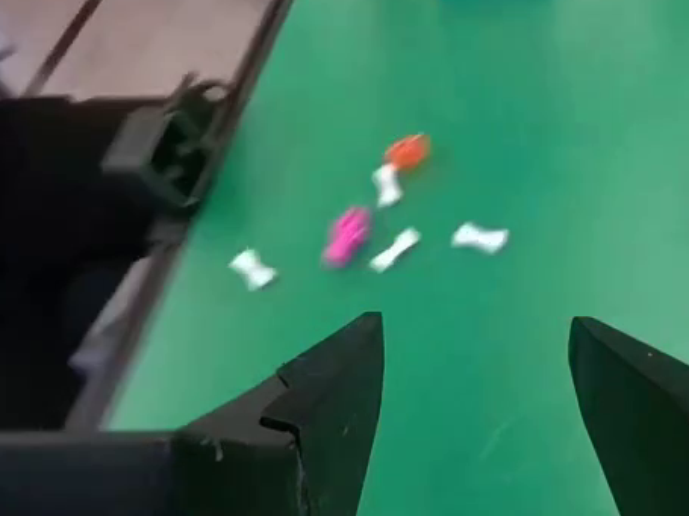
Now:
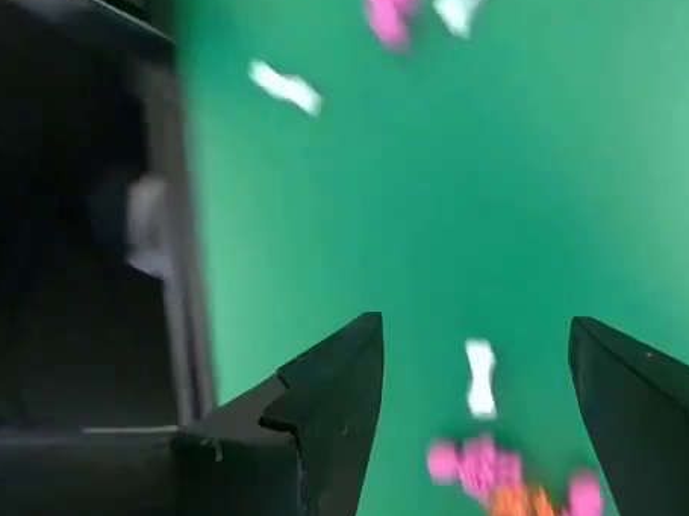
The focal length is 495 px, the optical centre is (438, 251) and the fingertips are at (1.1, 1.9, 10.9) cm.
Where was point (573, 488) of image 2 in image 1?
out of view
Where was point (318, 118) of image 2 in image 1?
[267, 298]
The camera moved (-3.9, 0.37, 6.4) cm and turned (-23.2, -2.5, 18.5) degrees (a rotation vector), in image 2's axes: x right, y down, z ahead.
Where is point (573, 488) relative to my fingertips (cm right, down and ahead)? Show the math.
In image 1: out of view, so can't triangulate
Depth ≈ 18.1 cm
Right of the camera = (x − centre x) × depth ÷ focal length = (573 − 438) × 18.1 ÷ 495 = 4.9 cm
Down from the camera = (y − centre y) × depth ÷ focal length = (488 − 251) × 18.1 ÷ 495 = 8.7 cm
From the fingertips = (right, down, depth) − fingertips = (4.9, 8.7, 18.1) − (1.1, 1.9, 10.9) = (3.8, 6.8, 7.2) cm
Between the fingers? no
